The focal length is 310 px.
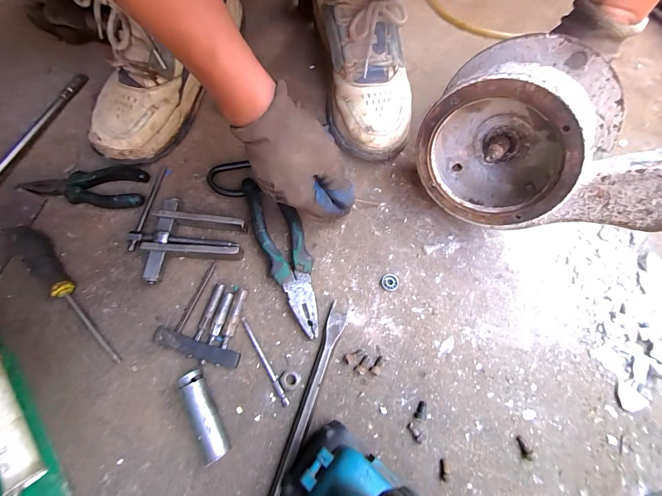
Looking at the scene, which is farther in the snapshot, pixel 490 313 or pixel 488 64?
pixel 490 313

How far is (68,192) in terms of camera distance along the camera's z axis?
35.7 cm

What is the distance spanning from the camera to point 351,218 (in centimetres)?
37.9

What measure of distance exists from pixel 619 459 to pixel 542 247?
0.729 ft

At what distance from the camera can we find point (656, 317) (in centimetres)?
35.2

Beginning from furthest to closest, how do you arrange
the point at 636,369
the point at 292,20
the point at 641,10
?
the point at 292,20 > the point at 636,369 > the point at 641,10

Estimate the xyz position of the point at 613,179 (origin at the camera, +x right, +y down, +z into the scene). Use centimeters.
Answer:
(22.2, -5.3, 24.3)

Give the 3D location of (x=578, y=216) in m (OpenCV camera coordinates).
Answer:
(0.216, -0.028, 0.271)

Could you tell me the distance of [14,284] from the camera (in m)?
0.341

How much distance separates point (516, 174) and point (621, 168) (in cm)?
9.0

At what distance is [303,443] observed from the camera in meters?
0.289

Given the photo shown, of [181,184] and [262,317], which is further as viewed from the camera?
[181,184]

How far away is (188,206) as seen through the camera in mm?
377

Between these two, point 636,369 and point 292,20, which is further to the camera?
point 292,20

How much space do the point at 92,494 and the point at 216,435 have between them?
126 millimetres

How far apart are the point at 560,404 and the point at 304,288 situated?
11.42 inches

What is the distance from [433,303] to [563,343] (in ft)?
0.479

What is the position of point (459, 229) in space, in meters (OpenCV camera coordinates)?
(0.159, -0.023, 0.380)

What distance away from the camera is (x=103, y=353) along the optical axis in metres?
0.318

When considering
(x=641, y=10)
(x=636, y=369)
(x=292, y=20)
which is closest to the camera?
(x=641, y=10)

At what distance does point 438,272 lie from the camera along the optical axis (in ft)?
1.181

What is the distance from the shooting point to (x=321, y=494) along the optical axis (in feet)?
0.708

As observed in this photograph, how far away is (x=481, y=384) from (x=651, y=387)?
7.01 inches
